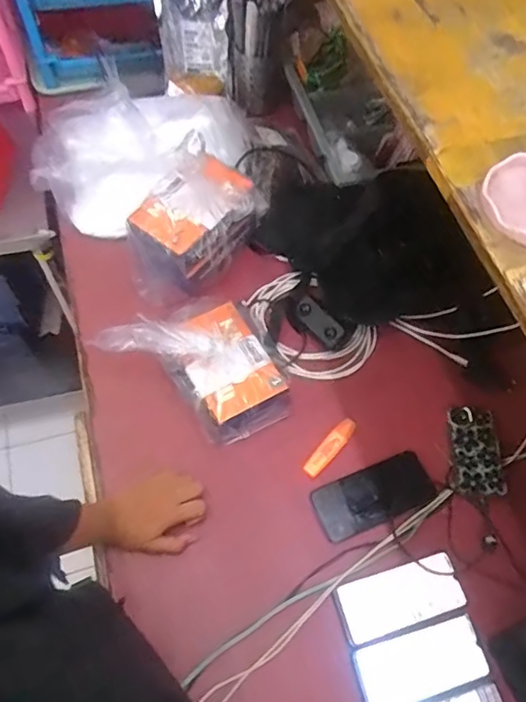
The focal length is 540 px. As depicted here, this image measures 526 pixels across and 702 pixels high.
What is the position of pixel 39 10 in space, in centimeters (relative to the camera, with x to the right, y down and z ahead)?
(-42.6, -65.5, 111.7)

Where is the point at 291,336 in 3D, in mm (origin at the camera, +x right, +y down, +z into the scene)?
(48, -22, 876)

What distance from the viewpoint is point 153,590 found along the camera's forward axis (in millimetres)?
671

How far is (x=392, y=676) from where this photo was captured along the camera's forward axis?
623 millimetres

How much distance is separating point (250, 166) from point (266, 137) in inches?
5.71

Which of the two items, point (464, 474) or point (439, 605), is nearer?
point (439, 605)

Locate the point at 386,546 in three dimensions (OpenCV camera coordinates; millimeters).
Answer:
(169, 266, 713)

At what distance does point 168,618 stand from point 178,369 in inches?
12.62

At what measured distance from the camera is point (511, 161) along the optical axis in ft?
1.554

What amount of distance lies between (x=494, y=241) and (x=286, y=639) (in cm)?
51.9

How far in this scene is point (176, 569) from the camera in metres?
0.691

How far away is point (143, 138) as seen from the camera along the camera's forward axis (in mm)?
1097

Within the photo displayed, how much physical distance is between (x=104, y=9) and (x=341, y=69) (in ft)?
1.671

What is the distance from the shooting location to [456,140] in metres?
0.498

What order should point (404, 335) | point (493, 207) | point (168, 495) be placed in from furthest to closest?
point (404, 335) → point (168, 495) → point (493, 207)

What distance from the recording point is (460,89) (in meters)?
0.530

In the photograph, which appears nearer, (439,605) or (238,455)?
(439,605)

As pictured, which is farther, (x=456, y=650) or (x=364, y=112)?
(x=364, y=112)

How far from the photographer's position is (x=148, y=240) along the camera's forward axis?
0.868 m

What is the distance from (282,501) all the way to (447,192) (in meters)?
0.467

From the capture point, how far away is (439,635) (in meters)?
0.650

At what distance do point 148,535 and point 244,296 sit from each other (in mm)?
430

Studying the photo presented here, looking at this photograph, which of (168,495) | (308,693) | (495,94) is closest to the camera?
(495,94)
